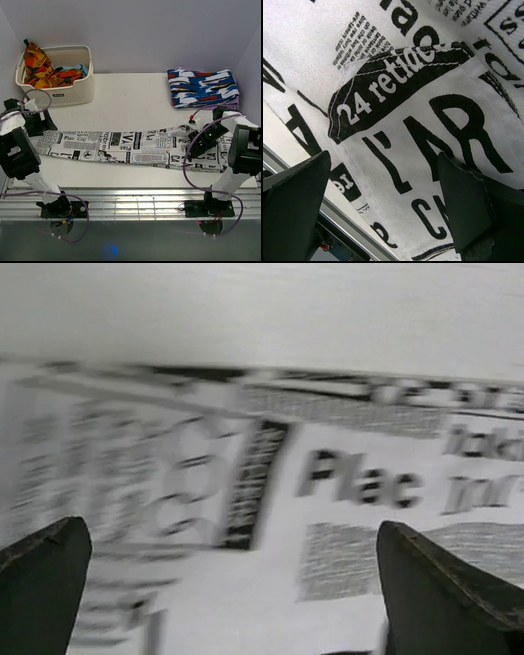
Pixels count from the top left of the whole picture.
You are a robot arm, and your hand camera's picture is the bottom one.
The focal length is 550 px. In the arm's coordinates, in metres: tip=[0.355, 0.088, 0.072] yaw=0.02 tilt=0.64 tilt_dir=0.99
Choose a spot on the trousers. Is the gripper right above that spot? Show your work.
Trousers: pixel (276, 537)
Going straight down, the gripper lands at: (174, 464)
Gap right in the image ≈ 0.041 m
Gap up in the image ≈ -0.039 m
Image right, in the arm's axes = (cos(yaw), sin(yaw)) = (cos(0.02), sin(0.02)) = (1.000, 0.020)
Image up, in the arm's axes = (-sin(yaw), cos(yaw)) = (-0.020, 1.000)
Move = gap right × image right + gap up × image up = 0.041 × (1.000, 0.020) + (-0.039) × (-0.020, 1.000) = (0.042, -0.038) m
Target = tip + move = (0.355, 0.088) + (0.042, -0.038) = (0.397, 0.050) m
Distance to move = √(0.042² + (-0.038)²) = 0.057 m
Lined up (within 0.02 m)? 0.057 ≥ 0.02, so no
